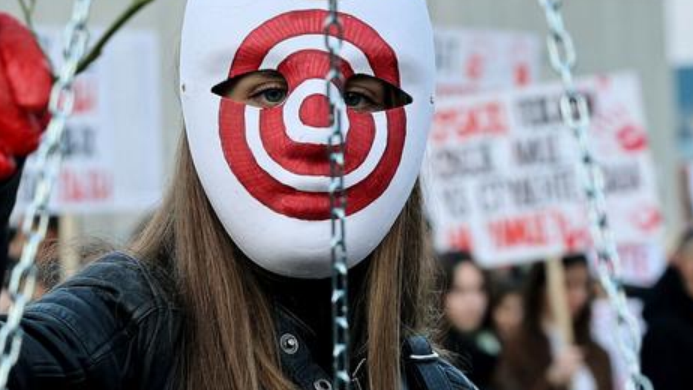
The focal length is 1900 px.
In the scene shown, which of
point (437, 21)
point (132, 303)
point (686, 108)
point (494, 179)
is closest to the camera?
point (132, 303)

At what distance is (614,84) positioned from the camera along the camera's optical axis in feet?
30.9

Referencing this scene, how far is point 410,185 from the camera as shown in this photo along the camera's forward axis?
278cm

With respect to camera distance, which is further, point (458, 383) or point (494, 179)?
point (494, 179)

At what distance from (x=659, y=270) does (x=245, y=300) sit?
23.9 feet

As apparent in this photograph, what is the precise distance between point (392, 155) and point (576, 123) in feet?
2.25

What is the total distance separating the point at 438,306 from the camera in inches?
143

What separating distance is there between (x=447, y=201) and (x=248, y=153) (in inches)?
255

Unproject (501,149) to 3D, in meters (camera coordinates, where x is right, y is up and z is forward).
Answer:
(0.74, 0.22, 9.08)

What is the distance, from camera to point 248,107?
269 cm

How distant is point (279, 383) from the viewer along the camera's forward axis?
8.64 ft

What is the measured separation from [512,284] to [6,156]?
7.19 metres

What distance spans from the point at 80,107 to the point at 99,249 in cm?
608

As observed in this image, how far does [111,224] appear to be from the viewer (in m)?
13.6

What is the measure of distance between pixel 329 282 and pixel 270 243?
178 mm

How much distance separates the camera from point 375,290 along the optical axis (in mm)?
2798

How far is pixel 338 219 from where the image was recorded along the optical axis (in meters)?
2.46

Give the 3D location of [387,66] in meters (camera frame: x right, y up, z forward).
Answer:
(0.06, 0.18, 2.74)

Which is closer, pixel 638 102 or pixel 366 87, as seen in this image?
pixel 366 87

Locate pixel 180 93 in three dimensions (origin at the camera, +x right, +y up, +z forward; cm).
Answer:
(-25, 15, 286)

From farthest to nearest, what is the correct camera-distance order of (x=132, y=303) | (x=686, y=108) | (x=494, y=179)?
(x=686, y=108)
(x=494, y=179)
(x=132, y=303)

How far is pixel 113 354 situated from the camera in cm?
246
